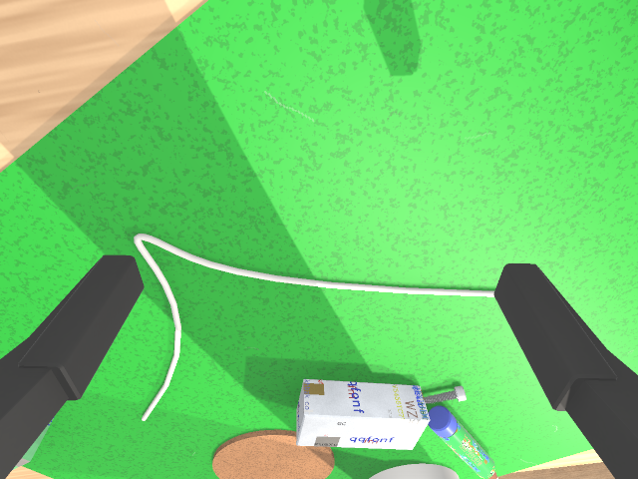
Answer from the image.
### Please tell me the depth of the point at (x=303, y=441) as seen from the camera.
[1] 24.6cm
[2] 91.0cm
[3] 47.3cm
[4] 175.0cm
[1] 24.6cm

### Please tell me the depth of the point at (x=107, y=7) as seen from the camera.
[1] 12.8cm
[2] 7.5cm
[1] 12.8cm

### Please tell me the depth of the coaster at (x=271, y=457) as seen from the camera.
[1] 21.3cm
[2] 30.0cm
[2] 30.0cm

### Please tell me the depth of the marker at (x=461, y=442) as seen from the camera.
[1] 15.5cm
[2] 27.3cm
[2] 27.3cm

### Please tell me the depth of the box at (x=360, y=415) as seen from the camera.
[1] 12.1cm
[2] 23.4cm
[2] 23.4cm

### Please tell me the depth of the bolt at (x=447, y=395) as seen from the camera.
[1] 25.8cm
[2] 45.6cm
[1] 25.8cm

